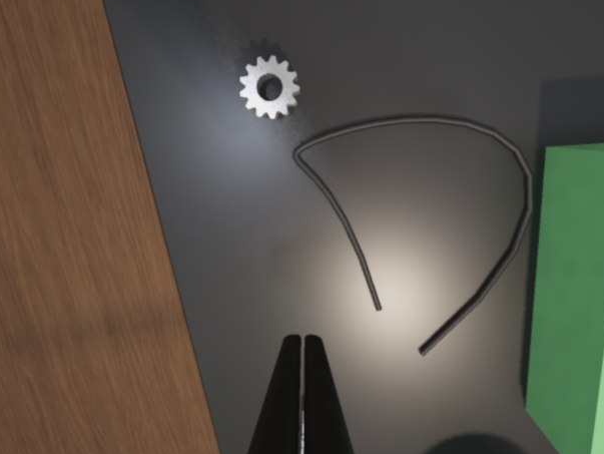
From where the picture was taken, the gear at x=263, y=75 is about 19.1 cm away.
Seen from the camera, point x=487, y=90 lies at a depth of 20.5 cm.
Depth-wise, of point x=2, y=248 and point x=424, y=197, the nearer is point x=424, y=197.
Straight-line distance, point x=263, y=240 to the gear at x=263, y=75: 9.0 cm.
